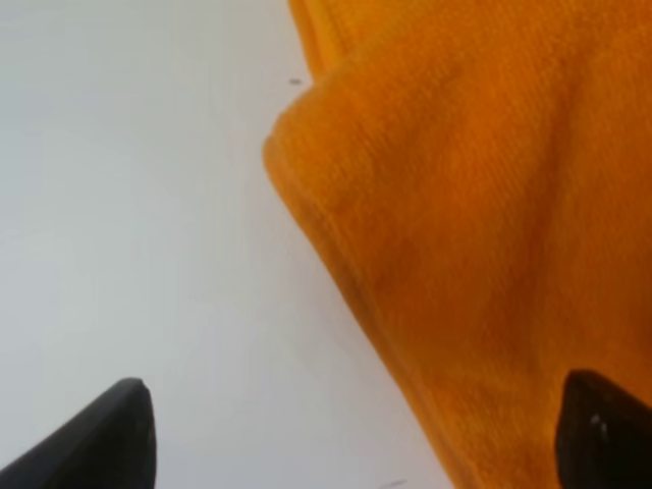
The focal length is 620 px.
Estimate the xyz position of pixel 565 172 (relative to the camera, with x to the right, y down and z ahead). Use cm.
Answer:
(6.1, -1.8, 15.8)

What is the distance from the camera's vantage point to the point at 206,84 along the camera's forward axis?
0.564 ft

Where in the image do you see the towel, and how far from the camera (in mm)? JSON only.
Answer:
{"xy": [488, 224], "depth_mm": 158}

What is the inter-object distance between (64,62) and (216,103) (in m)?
0.044

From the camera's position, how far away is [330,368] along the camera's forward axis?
184 millimetres

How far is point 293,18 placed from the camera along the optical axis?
166 millimetres

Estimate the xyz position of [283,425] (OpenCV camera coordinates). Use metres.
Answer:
(-0.012, 0.056, 0.189)

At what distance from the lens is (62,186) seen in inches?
7.18

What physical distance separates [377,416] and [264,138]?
0.088 metres

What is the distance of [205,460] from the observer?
194 millimetres

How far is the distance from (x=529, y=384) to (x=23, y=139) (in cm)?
15.7

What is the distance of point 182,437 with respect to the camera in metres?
0.193

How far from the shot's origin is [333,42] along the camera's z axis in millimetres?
163

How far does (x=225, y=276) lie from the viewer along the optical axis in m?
0.182
